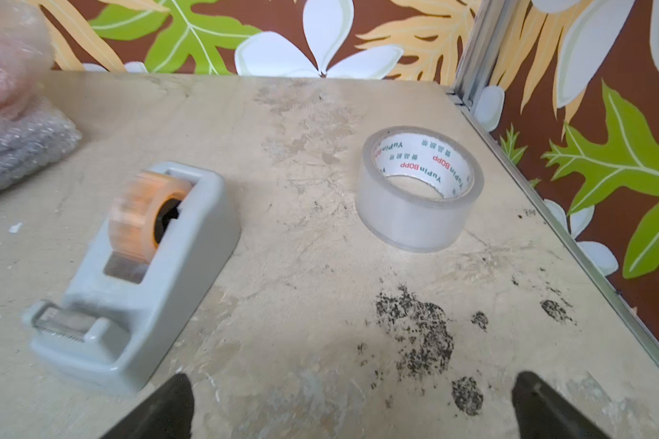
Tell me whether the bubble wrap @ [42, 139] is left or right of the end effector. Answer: Left.
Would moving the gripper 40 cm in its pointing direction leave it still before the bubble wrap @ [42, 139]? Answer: No.
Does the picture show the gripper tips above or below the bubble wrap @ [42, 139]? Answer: Below.
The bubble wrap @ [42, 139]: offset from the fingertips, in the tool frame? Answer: 23.6 cm to the left, 2.1 cm up and 17.7 cm forward.
